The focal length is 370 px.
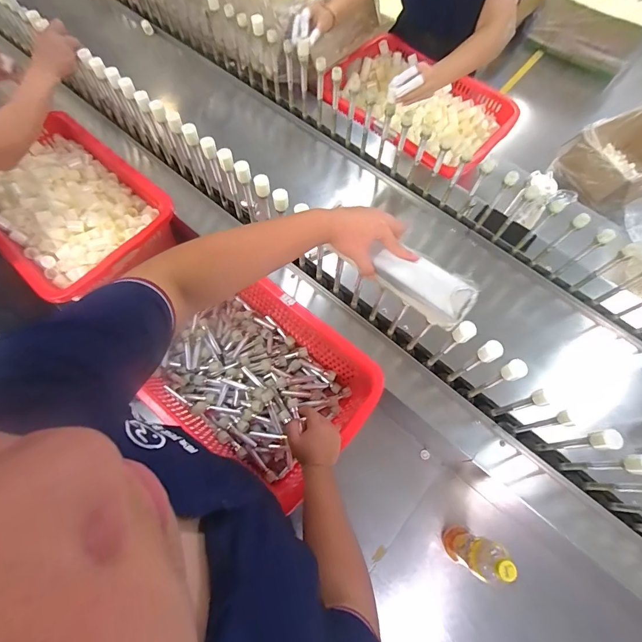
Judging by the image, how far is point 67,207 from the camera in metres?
0.867

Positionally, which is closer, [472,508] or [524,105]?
[472,508]

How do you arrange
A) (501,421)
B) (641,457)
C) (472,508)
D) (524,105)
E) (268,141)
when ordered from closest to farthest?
(641,457), (501,421), (472,508), (268,141), (524,105)

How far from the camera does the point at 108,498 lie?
0.086m

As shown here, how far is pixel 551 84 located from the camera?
2.159m

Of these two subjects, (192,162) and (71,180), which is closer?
(192,162)

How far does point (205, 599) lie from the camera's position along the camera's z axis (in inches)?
9.31

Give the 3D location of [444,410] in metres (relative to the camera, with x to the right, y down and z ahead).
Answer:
(0.253, 0.185, 0.761)

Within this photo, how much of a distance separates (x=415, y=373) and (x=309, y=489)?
34.2 cm

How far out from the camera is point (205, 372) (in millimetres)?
837

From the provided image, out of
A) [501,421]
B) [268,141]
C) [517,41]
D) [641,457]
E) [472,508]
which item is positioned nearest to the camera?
[641,457]

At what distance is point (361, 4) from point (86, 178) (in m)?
0.842

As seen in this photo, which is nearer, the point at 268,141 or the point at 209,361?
the point at 209,361

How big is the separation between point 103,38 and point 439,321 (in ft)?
4.508

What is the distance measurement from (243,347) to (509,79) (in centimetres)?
228.8

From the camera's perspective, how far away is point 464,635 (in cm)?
74.1

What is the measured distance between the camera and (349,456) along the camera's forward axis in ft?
2.846

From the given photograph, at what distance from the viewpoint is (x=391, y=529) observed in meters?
0.779

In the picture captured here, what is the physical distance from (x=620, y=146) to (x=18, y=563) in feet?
8.005

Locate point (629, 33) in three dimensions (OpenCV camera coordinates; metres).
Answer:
(1.555, -1.447, 1.818)

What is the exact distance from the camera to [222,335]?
2.924 ft

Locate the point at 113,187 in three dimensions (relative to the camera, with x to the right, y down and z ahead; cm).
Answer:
(-52.4, -33.8, 92.2)

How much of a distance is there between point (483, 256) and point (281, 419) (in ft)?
1.993
